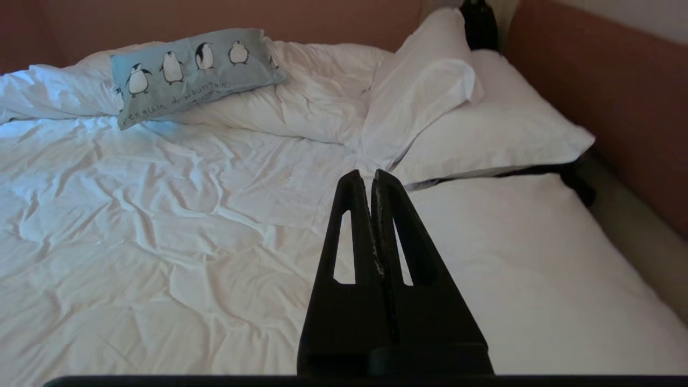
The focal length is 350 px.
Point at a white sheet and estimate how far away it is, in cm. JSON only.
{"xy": [163, 215], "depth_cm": 88.5}
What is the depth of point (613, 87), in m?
0.921
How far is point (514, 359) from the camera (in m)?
0.451
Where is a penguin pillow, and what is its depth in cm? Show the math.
Position in the image: (183, 73)
Opposite edges: (117, 92), (266, 47)
Apparent size = √((266 − 117)² + (92 − 47)²) = 156 px
Physical size ≈ 53.0 cm
Depth = focal length × physical size / apparent size = 350 × 53.0 / 156 = 118.9 cm
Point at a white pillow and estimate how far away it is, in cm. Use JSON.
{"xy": [502, 135], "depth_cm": 84.3}
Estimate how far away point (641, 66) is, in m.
0.841
